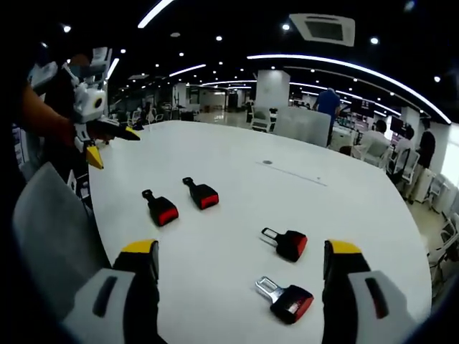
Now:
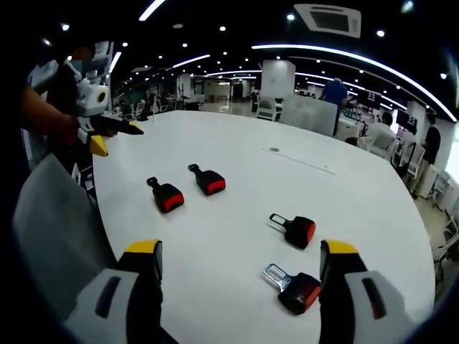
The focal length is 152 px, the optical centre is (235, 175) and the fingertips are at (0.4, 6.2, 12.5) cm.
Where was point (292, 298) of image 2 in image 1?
[284, 309]
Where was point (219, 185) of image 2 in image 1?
[213, 200]
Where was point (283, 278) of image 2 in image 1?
[275, 290]
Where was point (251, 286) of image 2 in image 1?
[244, 298]
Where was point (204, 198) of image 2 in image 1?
[198, 212]
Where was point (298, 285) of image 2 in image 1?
[289, 297]
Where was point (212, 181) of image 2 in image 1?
[206, 195]
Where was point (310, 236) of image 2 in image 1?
[302, 249]
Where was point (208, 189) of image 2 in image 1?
[202, 203]
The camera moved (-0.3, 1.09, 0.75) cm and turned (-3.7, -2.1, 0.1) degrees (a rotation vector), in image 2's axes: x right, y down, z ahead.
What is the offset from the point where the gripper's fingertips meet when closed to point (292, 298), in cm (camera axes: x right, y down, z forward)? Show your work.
Same point in image 1: (284, 309)
Lens distortion: too large to triangulate
Depth by eye ≈ 12.7 cm
Right of the camera ≈ 6.9 cm
Down from the camera ≈ 14.8 cm
Offset = (right, down, depth) - fingertips = (6.9, 14.8, 12.7) - (0.4, 6.2, 12.5) = (6.5, 8.6, 0.2) cm
Would the fingertips close on that exact spot? no
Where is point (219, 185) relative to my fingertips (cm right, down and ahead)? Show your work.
Same point in image 1: (213, 200)
Lens distortion: small
Without the rotation = (213, 200) rotated by (3.7, 2.1, -0.1) degrees = (219, 190)
Disparity in y = 190 - 185 = 5 px, too small to triangulate
Depth by eye ≈ 33.6 cm
Right of the camera = (x - centre x) · depth / focal length = (219 - 235) · 33.6 / 152 = -3.5 cm
Down from the camera = (y - centre y) · depth / focal length = (185 - 175) · 33.6 / 152 = 2.2 cm
Offset = (right, down, depth) - fingertips = (-3.5, 2.2, 33.6) - (0.4, 6.2, 12.5) = (-3.9, -4.0, 21.1) cm
Would the fingertips close on that exact spot? no
